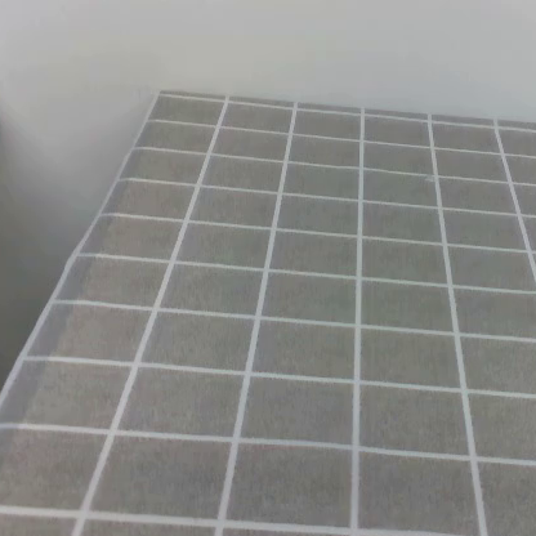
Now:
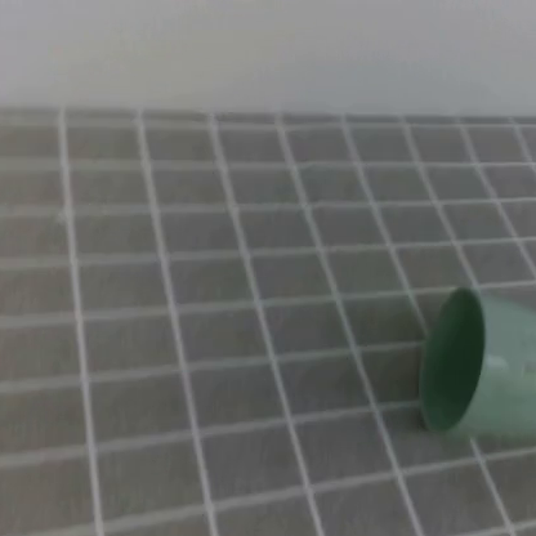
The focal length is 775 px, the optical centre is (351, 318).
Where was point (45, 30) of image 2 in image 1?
[439, 27]
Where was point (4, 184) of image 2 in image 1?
[383, 156]
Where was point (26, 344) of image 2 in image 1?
[399, 257]
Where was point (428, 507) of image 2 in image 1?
out of view
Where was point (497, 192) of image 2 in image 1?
out of view
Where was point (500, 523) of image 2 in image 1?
out of view
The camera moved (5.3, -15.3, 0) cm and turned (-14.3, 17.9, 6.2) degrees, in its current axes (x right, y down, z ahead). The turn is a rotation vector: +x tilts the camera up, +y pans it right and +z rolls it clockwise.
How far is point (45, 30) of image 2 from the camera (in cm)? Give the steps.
Same point in image 1: (439, 27)
Lens distortion: small
Corrected for the turn = (439, 27) rotated by (14.3, -17.9, -6.2) degrees = (139, -228)
Parallax in y = -228 − 30 = -258 px
Pixels from centre = -228 − 318 = -546 px
Depth = (focal length × move down − pixels from centre × move ahead) ÷ parallax = (775 × (-15.3) − (-546) × 0) ÷ (-258) = (-11857.5 − 0) ÷ (-258) = -11857.5 ÷ (-258) = 46.0 cm
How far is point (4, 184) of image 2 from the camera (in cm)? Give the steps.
Same point in image 1: (383, 156)
Lens distortion: small
Corrected for the turn = (383, 156) rotated by (14.3, -17.9, -6.2) degrees = (94, -64)
Parallax in y = -64 − 184 = -248 px
Pixels from centre = -64 − 318 = -382 px
Depth = (focal length × move down − pixels from centre × move ahead) ÷ parallax = (775 × (-15.3) − (-382) × 0) ÷ (-248) = (-11857.5 − 0) ÷ (-248) = -11857.5 ÷ (-248) = 47.8 cm
